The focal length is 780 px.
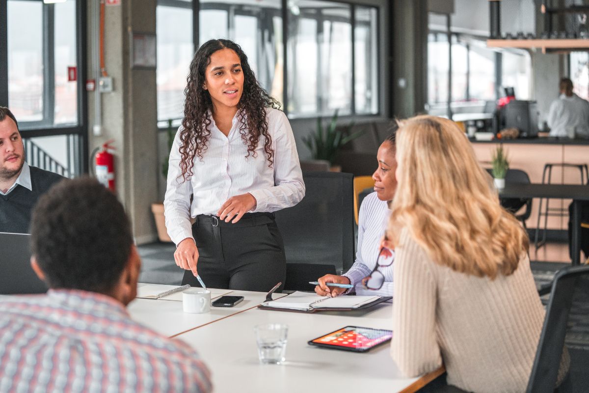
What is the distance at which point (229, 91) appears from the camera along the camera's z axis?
289 cm

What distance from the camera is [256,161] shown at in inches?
116

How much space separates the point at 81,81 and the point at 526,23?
10.9m

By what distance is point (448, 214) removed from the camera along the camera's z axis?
1.83 m

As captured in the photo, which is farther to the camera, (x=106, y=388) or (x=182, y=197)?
(x=182, y=197)

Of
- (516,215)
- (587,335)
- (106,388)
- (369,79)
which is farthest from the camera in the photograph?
(369,79)

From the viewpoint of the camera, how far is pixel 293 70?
10625 millimetres

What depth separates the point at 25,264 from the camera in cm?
237

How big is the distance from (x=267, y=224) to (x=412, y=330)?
1.21m

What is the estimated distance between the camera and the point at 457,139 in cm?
188

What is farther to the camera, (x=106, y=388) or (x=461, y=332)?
(x=461, y=332)

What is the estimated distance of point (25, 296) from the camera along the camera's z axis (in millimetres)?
1150

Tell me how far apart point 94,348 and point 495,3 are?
8.14m

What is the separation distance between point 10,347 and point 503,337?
4.05ft

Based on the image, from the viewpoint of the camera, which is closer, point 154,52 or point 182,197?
point 182,197

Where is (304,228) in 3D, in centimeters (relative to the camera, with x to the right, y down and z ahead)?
(4, 14, 344)

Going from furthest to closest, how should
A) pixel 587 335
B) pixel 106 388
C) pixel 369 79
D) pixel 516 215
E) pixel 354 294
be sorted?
pixel 369 79 → pixel 516 215 → pixel 354 294 → pixel 587 335 → pixel 106 388

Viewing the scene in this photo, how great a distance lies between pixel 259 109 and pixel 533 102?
7183 millimetres

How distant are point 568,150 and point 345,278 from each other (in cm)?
588

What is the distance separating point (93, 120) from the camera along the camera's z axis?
7.43 metres

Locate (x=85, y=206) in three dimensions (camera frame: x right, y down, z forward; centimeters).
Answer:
(-30, 1, 110)

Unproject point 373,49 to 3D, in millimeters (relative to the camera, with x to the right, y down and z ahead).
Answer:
(1305, -2412, 12820)

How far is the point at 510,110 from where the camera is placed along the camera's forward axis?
9266 millimetres
